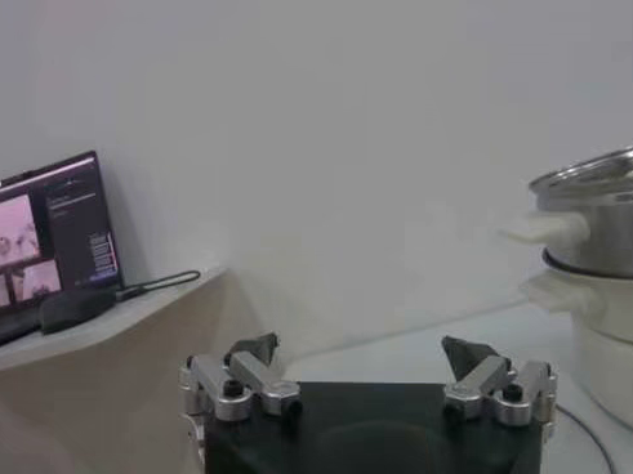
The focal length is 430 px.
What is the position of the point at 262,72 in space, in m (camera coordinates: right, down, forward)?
(-0.092, -0.283, 0.739)

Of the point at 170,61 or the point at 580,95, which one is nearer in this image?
the point at 580,95

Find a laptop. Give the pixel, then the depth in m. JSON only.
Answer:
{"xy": [22, 237], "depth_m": 0.856}

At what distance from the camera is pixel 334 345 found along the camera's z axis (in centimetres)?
76.2

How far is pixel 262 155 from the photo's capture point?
0.756m

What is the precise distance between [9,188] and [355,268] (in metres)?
0.696

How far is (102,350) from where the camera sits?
0.879 m

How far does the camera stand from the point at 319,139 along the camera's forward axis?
0.730 meters

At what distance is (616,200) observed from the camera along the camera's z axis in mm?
292

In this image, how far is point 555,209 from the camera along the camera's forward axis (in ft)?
1.147

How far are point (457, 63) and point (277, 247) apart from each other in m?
0.431

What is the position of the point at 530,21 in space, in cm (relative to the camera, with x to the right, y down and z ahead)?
(33.1, -33.3, 63.0)

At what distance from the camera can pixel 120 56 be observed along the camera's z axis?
79.9cm

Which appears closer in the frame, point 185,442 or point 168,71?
point 168,71

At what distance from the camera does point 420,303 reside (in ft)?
2.366

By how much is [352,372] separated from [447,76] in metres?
0.491

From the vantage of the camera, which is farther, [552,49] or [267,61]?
[267,61]

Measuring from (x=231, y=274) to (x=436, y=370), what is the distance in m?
0.411
